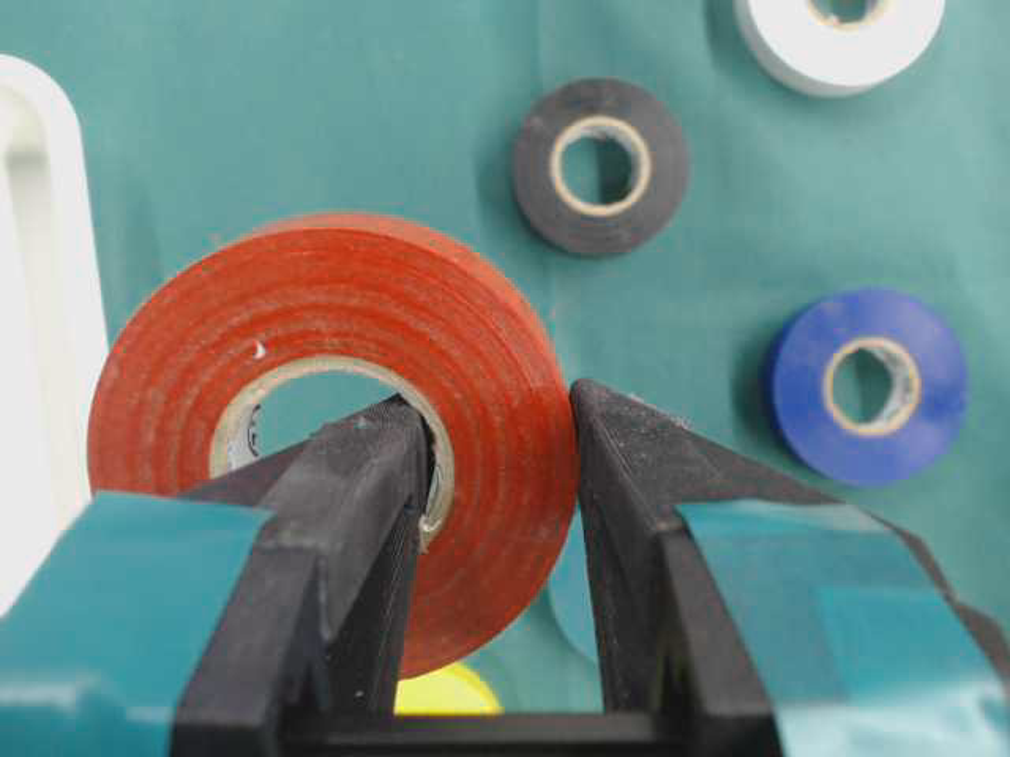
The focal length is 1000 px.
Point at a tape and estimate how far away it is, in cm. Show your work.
Pixel: (597, 109)
Edge pixels: (601, 79), (601, 256)
Apparent span = 256 - 79 = 177 px
Actual span ≈ 6.7 cm
Distance = focal length · actual span / apparent span = 1000 · 6.7 / 177 = 37.9 cm
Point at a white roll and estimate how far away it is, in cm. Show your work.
Pixel: (826, 55)
Edge pixels: (750, 48), (925, 48)
Apparent span = 925 - 750 = 175 px
Actual span ≈ 6.6 cm
Distance = focal length · actual span / apparent span = 1000 · 6.6 / 175 = 37.7 cm
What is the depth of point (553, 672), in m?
0.397
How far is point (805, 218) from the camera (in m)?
0.402
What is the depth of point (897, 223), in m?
0.403
